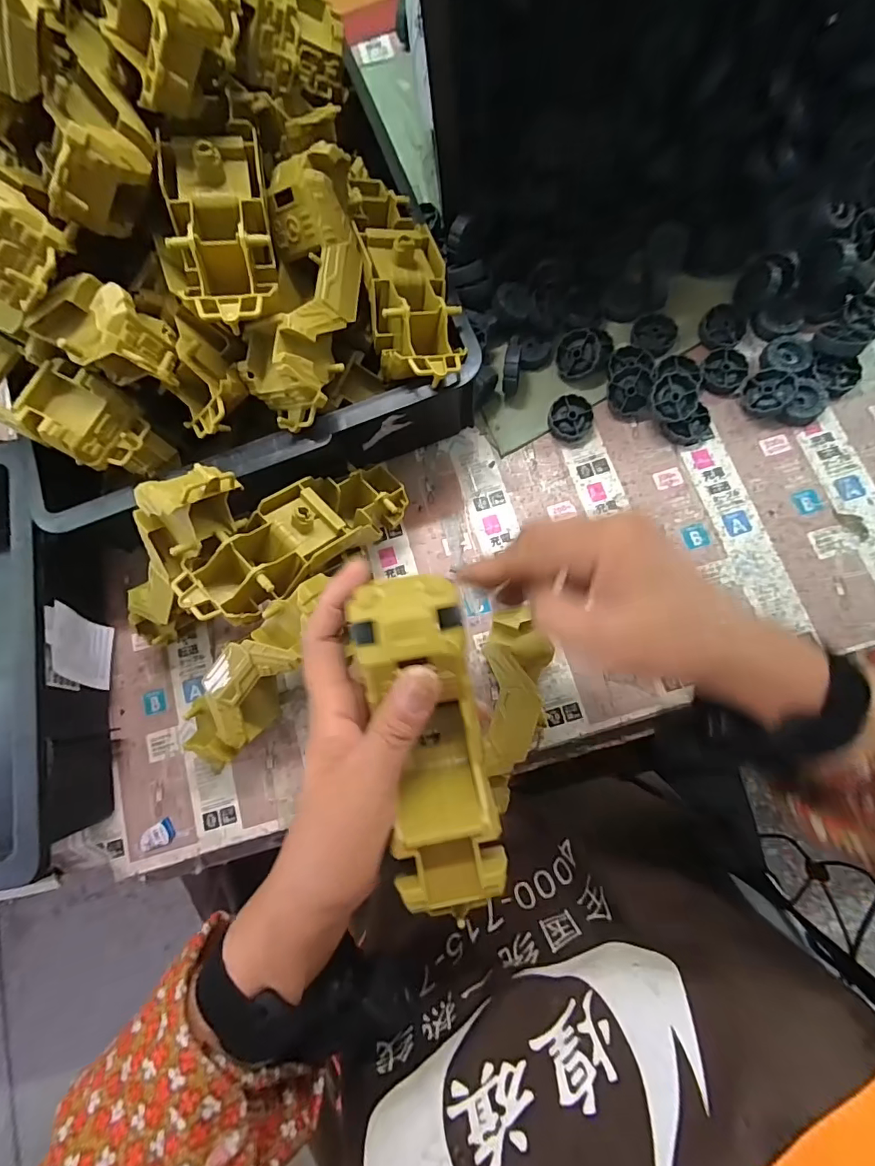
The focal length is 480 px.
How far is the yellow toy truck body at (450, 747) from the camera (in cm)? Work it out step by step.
Edge pixels: (397, 579), (456, 915)
Physical size: about 17.5 cm
Apparent size = sqrt((456 - 397)^2 + (915 - 579)^2) = 341 px
Depth = focal length * physical size / apparent size = 480 * 17.5 / 341 = 24.6 cm
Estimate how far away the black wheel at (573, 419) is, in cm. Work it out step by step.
Edge pixels: (570, 393), (570, 445)
Physical size: about 4.6 cm
Apparent size = 445 - 393 = 52 px
Depth = focal length * physical size / apparent size = 480 * 4.6 / 52 = 42.5 cm
